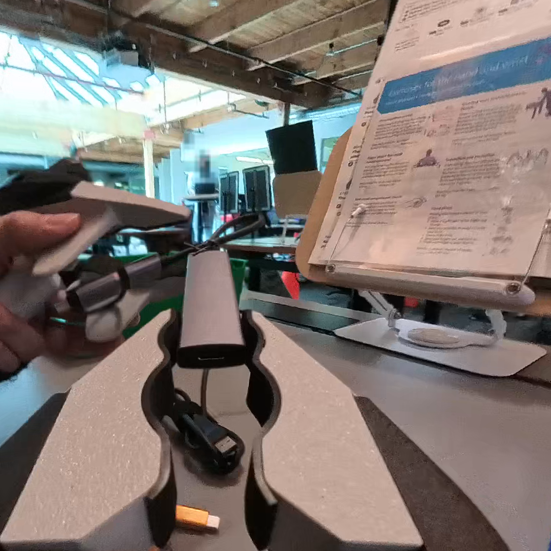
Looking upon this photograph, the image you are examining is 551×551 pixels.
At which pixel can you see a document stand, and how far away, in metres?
(480, 163), 0.507 metres

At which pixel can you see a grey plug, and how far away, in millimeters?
(103, 286), 220 millimeters

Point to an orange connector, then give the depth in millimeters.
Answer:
[193,519], 197 millimeters

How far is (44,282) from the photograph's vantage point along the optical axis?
0.696ft

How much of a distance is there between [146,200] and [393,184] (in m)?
0.418

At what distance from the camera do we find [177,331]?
0.407 ft

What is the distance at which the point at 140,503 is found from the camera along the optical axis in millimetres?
59

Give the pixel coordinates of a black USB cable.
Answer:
(208, 440)

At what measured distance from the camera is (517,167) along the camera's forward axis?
48.5 cm

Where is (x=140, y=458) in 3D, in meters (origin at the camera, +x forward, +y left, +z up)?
(0.068, 0.026, -0.035)

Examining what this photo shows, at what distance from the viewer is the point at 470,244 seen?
470 millimetres

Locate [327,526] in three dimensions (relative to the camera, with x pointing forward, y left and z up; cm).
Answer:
(6.1, -0.8, -4.1)

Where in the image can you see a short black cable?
[228,230]

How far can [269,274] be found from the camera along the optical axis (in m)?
3.160

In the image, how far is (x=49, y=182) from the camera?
0.203m

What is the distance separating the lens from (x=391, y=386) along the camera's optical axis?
42.7 centimetres
